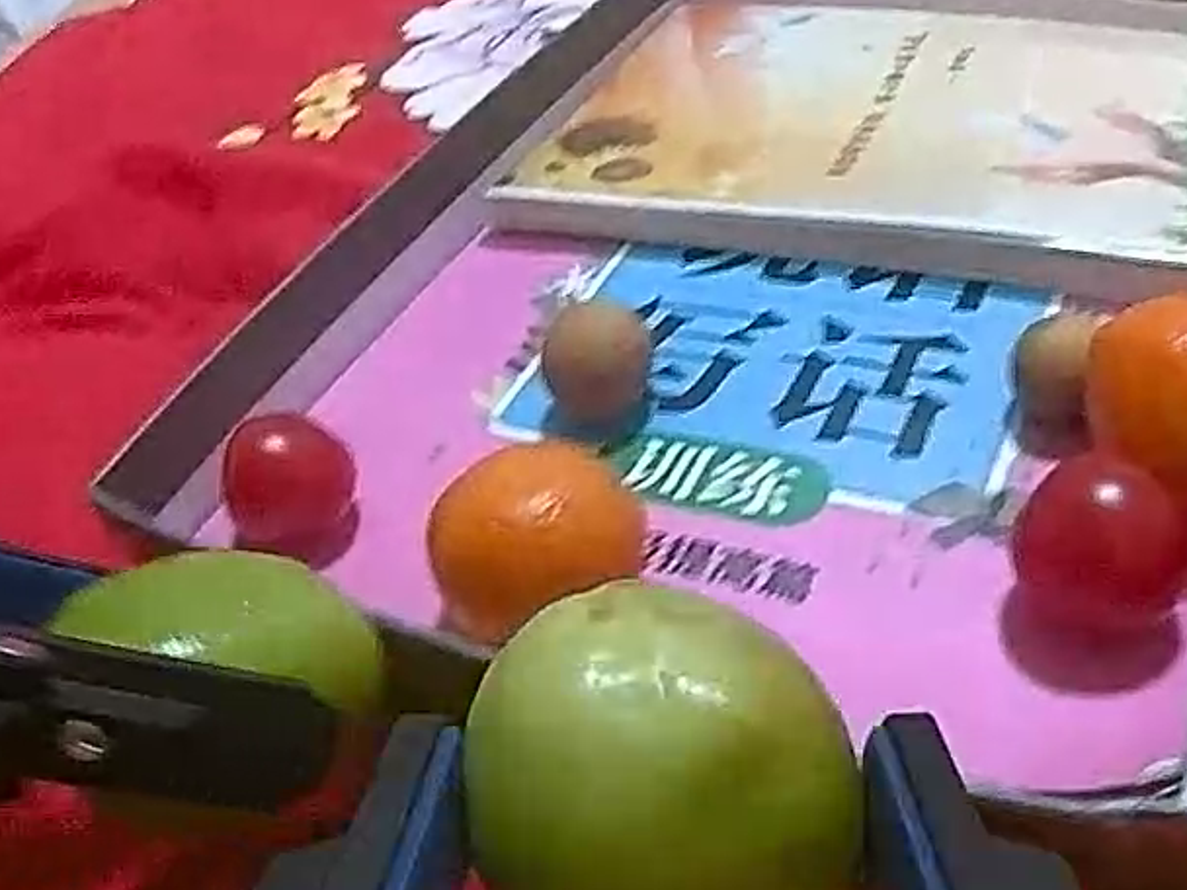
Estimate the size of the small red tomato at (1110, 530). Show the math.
Physical size ~ 2.9 cm
Opposite edges: (1063, 625), (1142, 468)
Size in pixels = sqrt((1142 - 1063)**2 + (625 - 468)**2) = 176 px
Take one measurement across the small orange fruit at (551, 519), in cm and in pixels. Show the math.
Physical size ~ 3.8 cm
Opposite edges: (434, 577), (623, 484)
Size in pixels = sqrt((623 - 434)**2 + (577 - 484)**2) = 211 px
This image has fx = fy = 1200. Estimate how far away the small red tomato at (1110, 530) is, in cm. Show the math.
Distance = focal length * physical size / size in pixels = 1200 * 2.9 / 176 = 19.8 cm
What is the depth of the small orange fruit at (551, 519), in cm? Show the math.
Distance = focal length * physical size / size in pixels = 1200 * 3.8 / 211 = 21.6 cm
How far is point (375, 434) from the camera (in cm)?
27.7
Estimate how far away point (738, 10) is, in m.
0.407
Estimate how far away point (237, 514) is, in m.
0.238
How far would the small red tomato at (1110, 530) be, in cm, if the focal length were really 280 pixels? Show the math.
Distance = focal length * physical size / size in pixels = 280 * 2.9 / 176 = 4.6 cm
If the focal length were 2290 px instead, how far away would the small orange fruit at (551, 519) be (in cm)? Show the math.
Distance = focal length * physical size / size in pixels = 2290 * 3.8 / 211 = 41.2 cm
